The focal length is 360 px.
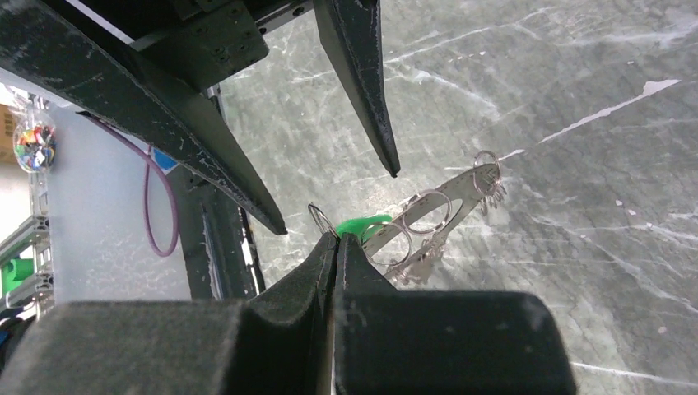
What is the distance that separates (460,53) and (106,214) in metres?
0.62

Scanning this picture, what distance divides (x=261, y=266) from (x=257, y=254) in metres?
0.02

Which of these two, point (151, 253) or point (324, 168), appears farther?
point (151, 253)

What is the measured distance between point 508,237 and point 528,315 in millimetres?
298

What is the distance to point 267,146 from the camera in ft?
1.49

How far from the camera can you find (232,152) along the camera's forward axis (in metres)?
0.15

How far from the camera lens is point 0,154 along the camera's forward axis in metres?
2.12

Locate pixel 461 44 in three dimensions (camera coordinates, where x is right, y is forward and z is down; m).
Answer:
(0.103, 0.345, -0.146)

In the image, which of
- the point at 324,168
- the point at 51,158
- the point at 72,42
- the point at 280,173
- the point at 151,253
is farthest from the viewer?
the point at 51,158

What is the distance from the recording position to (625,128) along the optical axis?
274mm

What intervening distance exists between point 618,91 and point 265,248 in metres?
0.38

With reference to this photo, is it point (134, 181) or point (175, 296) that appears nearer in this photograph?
point (175, 296)

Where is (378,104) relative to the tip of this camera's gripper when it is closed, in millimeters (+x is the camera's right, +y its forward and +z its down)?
(15, -7, -55)

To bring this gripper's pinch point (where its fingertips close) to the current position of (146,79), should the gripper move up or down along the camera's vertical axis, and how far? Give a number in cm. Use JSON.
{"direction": "up", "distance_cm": 5.5}

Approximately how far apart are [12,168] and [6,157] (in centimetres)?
17.5

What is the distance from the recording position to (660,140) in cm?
26.4

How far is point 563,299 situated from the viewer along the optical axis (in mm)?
282

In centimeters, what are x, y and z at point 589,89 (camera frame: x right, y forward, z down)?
(19.1, 28.9, -8.7)

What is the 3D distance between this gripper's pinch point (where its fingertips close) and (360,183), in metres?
0.23

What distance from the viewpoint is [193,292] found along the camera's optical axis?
482mm

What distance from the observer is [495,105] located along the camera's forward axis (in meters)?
0.32

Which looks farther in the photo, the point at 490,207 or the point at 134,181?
the point at 134,181

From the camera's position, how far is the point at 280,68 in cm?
45.7

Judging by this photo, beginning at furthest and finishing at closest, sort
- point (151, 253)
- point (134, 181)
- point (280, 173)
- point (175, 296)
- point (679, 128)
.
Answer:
1. point (134, 181)
2. point (151, 253)
3. point (175, 296)
4. point (280, 173)
5. point (679, 128)

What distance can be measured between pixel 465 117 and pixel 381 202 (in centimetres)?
11.6

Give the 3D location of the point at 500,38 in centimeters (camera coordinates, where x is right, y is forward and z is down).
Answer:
(13.4, 32.7, -14.5)

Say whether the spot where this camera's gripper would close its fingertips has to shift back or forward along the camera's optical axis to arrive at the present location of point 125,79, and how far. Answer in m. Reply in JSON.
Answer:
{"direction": "back", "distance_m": 0.047}
